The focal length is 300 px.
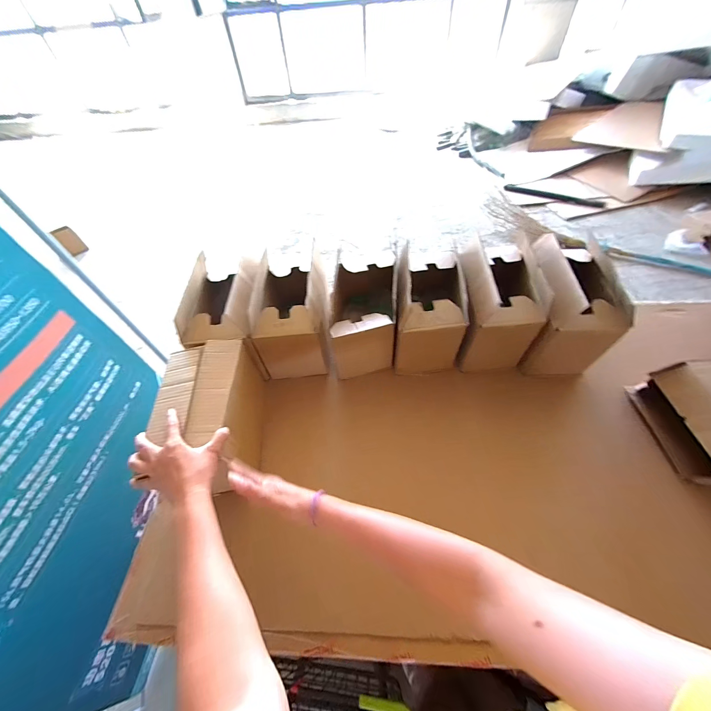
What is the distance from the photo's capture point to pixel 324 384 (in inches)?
28.05

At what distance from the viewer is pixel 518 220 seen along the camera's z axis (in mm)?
2173

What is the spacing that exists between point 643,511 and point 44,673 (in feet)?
4.26

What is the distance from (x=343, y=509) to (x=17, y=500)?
672mm

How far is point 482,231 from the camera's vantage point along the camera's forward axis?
7.104 ft

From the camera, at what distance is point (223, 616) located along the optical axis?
289 mm

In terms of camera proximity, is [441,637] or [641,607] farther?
[641,607]

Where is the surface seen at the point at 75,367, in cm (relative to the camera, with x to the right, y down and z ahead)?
(-61.8, 2.7, 66.1)

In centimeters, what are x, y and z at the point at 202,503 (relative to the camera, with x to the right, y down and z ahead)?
(-18.9, 18.4, 37.2)

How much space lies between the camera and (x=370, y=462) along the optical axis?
0.77m

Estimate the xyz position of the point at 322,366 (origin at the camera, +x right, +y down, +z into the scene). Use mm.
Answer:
(-75, 26, 684)

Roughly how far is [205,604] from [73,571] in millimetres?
687

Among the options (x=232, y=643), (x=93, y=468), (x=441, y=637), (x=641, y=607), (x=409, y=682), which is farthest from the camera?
(x=409, y=682)

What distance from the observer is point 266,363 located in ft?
2.14

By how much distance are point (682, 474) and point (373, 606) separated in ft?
1.91

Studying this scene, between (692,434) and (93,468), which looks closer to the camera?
(692,434)

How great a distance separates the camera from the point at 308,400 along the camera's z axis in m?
0.72

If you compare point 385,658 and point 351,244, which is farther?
point 351,244

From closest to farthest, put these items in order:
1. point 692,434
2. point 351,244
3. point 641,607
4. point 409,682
point 692,434 → point 641,607 → point 409,682 → point 351,244

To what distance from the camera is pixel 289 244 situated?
2.23m

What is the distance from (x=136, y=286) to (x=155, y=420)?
1.84 meters

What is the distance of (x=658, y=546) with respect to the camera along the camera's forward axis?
0.58 m

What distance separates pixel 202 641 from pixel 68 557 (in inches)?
26.72
